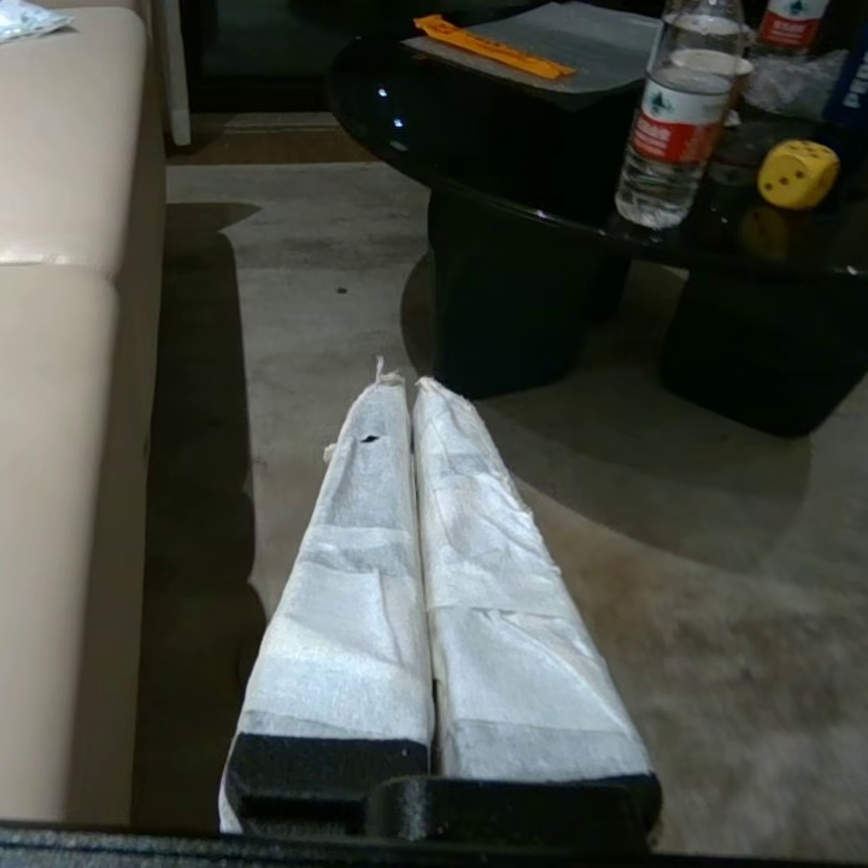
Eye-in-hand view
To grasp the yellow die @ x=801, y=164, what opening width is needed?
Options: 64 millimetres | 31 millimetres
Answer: 64 millimetres
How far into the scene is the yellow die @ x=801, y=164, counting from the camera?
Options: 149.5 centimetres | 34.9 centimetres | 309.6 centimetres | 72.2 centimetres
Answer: 72.2 centimetres
